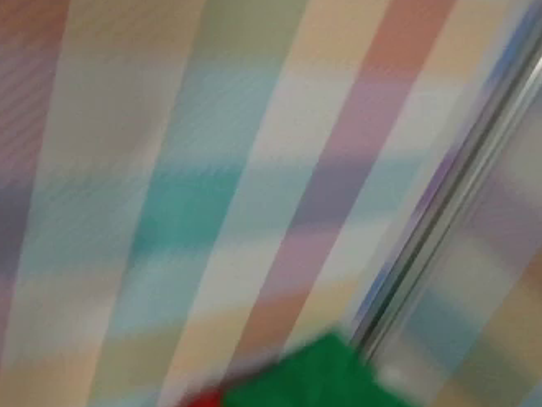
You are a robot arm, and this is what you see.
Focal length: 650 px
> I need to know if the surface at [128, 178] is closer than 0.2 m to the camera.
No
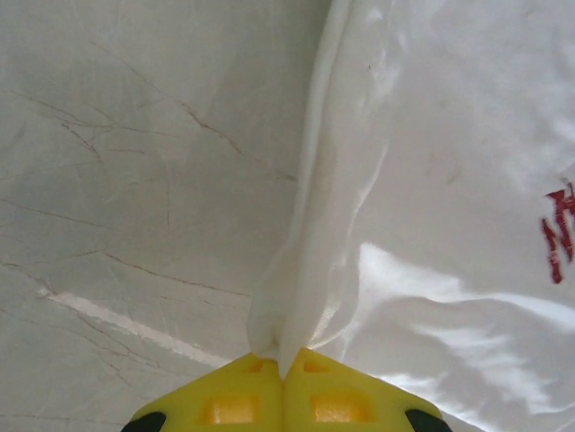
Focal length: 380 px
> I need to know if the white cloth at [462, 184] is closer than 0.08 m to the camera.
No
